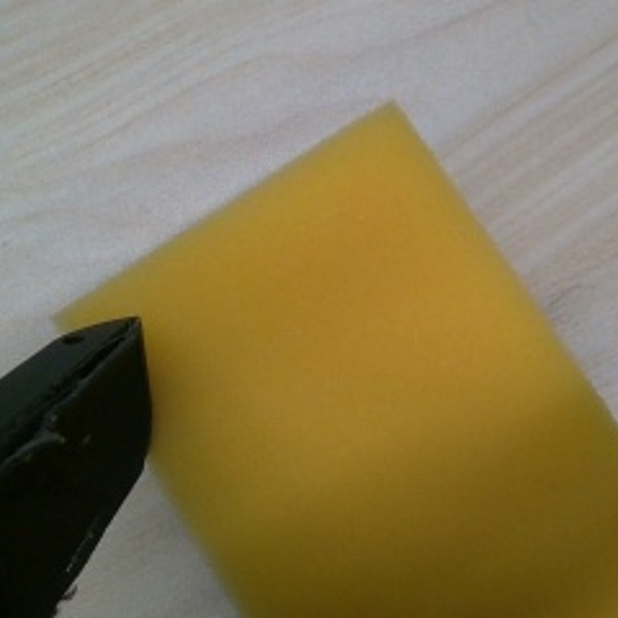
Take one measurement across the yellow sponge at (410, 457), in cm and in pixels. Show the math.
Actual size ~ 8.4 cm
Edges: (224, 579), (567, 356)
Size in pixels = sqrt((567 - 224)**2 + (579 - 356)**2) = 409 px
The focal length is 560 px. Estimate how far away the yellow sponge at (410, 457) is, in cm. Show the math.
Depth = focal length * actual size / size in pixels = 560 * 8.4 / 409 = 11.5 cm
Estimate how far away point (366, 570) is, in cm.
10.3
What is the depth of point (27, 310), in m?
0.125
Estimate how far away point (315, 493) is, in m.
0.104
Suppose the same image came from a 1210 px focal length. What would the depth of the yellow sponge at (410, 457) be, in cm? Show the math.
Depth = focal length * actual size / size in pixels = 1210 * 8.4 / 409 = 24.9 cm
